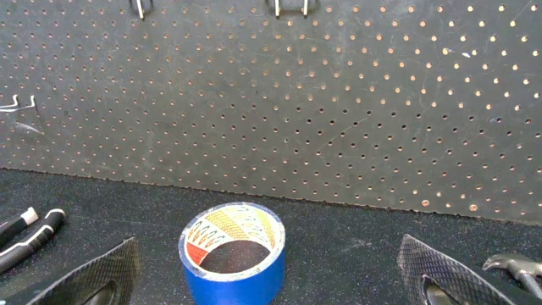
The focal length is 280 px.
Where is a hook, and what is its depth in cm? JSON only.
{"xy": [15, 101], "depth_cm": 38.1}
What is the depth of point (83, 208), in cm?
34.8
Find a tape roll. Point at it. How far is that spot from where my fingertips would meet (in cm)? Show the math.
Where the fingertips would meet: at (270, 240), depth ≈ 9.9 cm
Tape roll: at (232, 253), depth ≈ 28.5 cm
Ahead = object depth − fingertip depth = 28.5 − 9.9 = 18.6 cm
Right of the fingertips ≈ -3.8 cm
Down from the fingertips ≈ 7.1 cm
Total distance = √(ahead² + right² + down²) = √(18.6² + (-3.8)² + 7.1²) = 20.3 cm
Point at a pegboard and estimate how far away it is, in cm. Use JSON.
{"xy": [362, 104], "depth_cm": 29.6}
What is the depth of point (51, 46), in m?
0.342
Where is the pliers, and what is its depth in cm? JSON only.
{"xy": [23, 249], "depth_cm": 28.3}
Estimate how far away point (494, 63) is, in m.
0.259
